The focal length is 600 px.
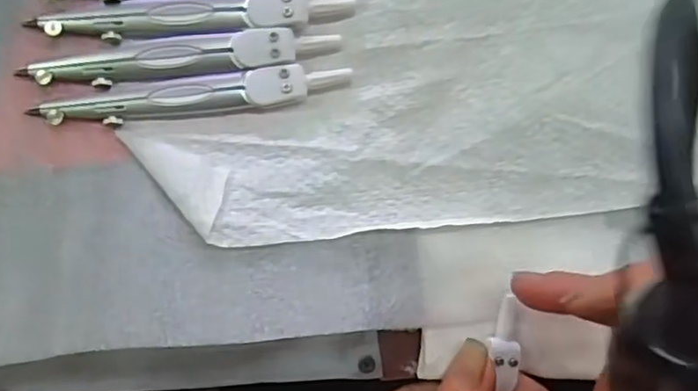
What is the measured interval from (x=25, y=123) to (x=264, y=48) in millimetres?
103

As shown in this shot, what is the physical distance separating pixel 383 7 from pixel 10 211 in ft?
0.558

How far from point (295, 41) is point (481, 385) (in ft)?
0.507

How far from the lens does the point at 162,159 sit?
0.764 ft

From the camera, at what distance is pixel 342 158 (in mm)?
241

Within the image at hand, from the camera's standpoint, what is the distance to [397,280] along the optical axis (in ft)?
0.785

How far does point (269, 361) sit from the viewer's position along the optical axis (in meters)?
0.247

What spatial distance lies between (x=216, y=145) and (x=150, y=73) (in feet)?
0.132

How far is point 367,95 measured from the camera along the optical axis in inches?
9.79

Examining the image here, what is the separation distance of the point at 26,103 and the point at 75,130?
0.078 feet

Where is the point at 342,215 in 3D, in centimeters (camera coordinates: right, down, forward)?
(-0.3, 0.8, 23.9)

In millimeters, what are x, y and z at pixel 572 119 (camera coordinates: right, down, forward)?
(87, -29, 258)

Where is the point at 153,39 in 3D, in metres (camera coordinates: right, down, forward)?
(-0.080, -0.063, 0.241)

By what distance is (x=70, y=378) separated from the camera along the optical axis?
0.234m

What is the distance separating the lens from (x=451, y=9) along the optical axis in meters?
0.252

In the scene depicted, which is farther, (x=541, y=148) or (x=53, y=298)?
(x=541, y=148)

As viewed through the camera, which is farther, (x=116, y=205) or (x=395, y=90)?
(x=395, y=90)

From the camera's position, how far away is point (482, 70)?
25.6cm

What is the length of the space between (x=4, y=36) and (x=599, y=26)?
9.48 inches

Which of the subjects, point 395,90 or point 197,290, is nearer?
point 197,290

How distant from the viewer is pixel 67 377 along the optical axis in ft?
0.768
